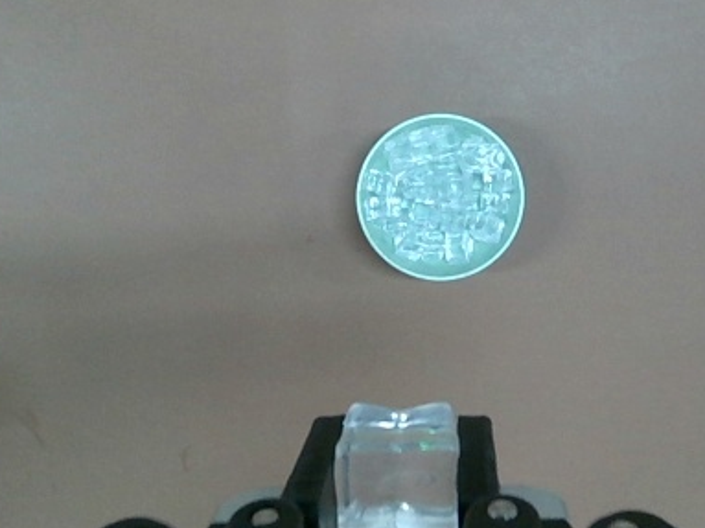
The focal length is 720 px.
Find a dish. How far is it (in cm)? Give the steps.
Position in the image: (370, 194)
Edge pixels: (356, 197), (525, 197)
Span in the image = 525 − 356 = 169 px
Physical span ≈ 13.5 cm
Distance = focal length × physical span / span in the image = 720 × 13.5 / 169 = 57.5 cm
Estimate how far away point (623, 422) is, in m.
0.64
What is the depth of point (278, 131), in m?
0.61
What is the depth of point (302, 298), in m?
0.63
